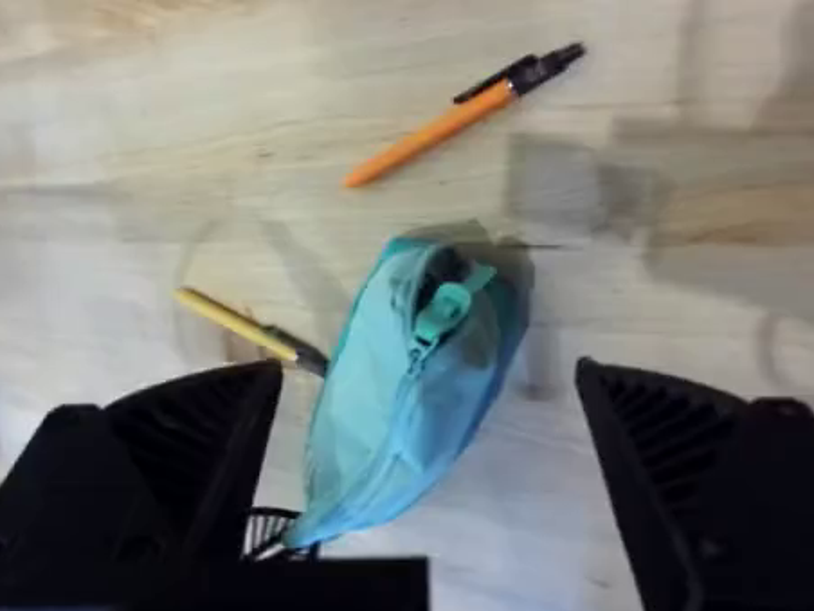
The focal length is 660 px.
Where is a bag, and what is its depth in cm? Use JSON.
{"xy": [411, 417], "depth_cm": 30.6}
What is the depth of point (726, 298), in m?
0.29
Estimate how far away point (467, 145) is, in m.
0.33
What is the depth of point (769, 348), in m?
0.29
